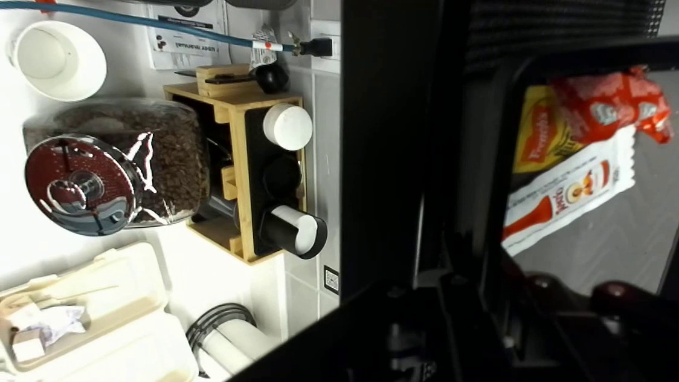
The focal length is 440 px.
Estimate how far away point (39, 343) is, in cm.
64.0
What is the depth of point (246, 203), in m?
0.667
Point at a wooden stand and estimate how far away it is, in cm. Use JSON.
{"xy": [241, 176], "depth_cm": 64.9}
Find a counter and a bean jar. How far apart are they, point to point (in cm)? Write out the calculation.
Counter: pixel (226, 269), depth ≈ 89.6 cm
Bean jar: pixel (151, 176), depth ≈ 55.8 cm
Difference in the image plane ≈ 15.8 cm
Depth difference = 89.6 - 55.8 = 33.8 cm
Straight-line distance = √(difference in the image plane² + depth difference²) = √(15.8² + 33.8²) = 37.3 cm
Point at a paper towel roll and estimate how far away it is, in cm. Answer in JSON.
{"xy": [241, 344], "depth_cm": 82.8}
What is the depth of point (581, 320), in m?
0.102
